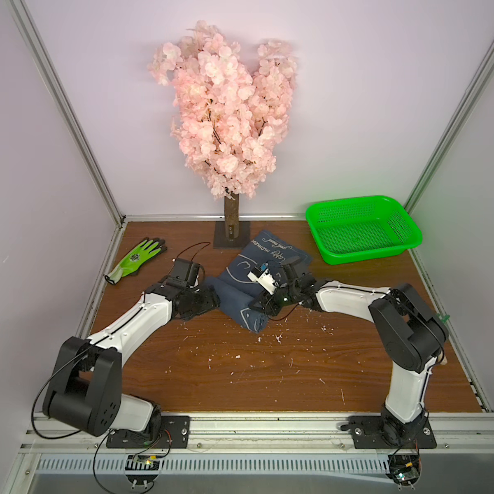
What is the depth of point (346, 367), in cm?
86.3
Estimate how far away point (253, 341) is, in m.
0.90
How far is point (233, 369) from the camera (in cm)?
85.4
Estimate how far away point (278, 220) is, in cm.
124.8
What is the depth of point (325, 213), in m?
1.17
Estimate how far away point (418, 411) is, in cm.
62.3
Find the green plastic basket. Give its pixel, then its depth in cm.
(364, 228), 118.9 cm
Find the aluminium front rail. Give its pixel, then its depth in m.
(318, 434), 0.760 m
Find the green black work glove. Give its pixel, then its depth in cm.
(150, 247), 111.5 cm
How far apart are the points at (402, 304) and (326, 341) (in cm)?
38.0
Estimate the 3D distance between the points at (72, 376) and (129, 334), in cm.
10.1
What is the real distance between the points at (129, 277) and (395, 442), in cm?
89.9
